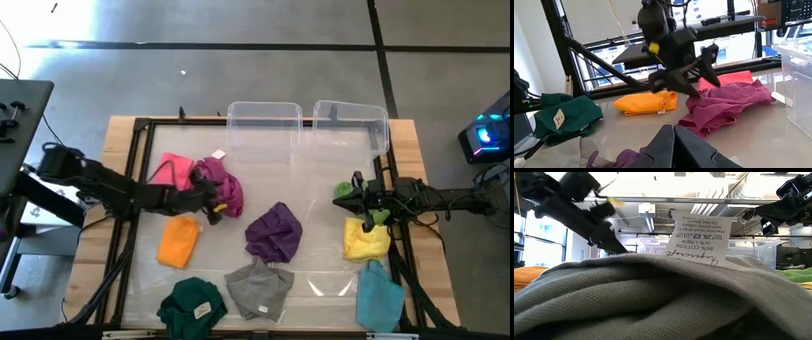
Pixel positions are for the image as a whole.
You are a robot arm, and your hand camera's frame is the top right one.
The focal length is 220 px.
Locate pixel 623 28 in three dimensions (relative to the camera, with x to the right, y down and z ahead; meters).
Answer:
(-0.506, -0.714, 2.867)

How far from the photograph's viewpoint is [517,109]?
0.77 meters

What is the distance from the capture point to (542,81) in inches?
122.81

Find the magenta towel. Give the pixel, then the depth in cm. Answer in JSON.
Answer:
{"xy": [730, 103], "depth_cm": 45.6}

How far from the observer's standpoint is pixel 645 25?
0.45 metres

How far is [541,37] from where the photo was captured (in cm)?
291.2

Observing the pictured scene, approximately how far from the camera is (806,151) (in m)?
0.35

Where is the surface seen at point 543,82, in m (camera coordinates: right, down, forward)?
(-1.737, -0.020, 3.130)

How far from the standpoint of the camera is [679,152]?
87mm

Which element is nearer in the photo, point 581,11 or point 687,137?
point 687,137

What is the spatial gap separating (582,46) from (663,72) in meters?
0.42

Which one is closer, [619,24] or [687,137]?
[687,137]

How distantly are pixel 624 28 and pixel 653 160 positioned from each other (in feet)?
9.64

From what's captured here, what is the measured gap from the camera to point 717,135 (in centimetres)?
43.3

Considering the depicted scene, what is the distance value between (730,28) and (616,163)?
0.90 meters

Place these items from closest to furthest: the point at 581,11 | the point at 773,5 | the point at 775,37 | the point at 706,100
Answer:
1. the point at 706,100
2. the point at 773,5
3. the point at 581,11
4. the point at 775,37

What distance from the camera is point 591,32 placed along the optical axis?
2.91 m

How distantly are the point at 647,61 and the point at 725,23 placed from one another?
415 mm
